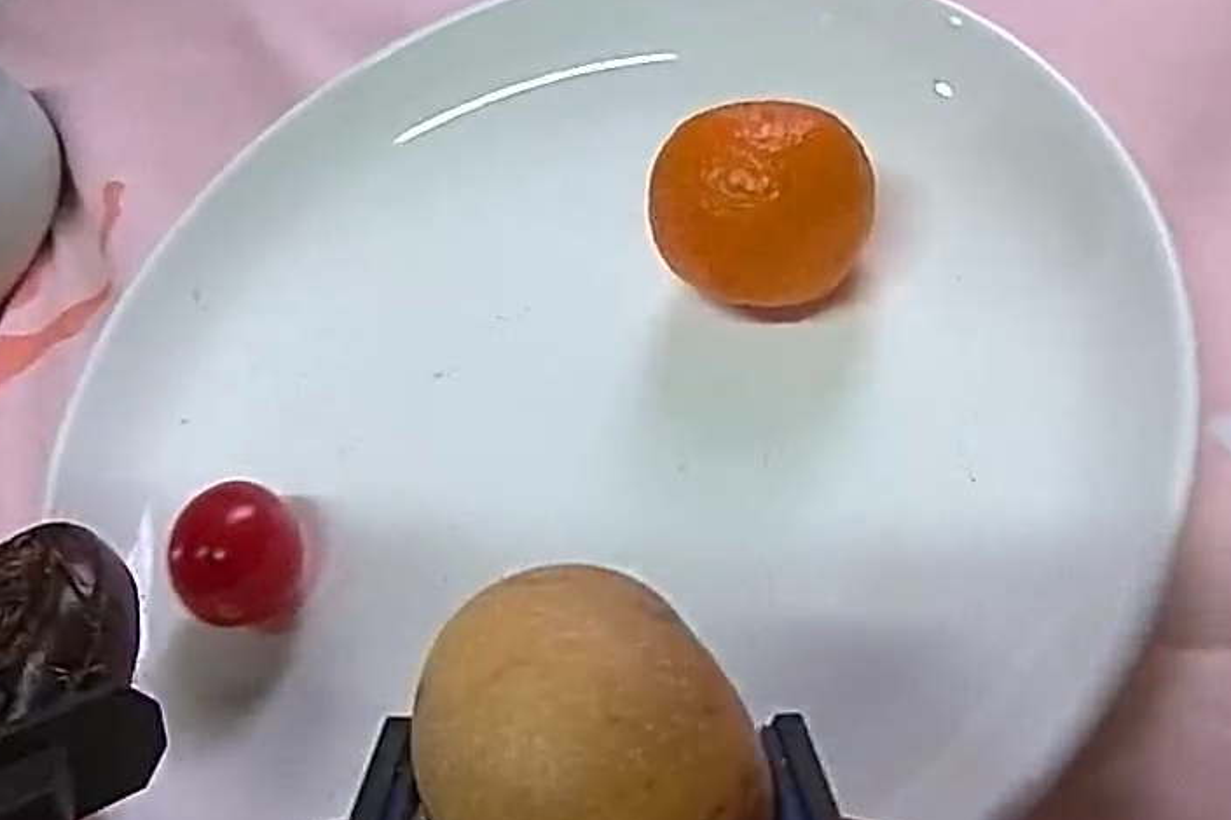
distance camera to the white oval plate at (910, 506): 20 cm
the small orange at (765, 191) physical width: 5 cm
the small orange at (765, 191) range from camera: 20 cm
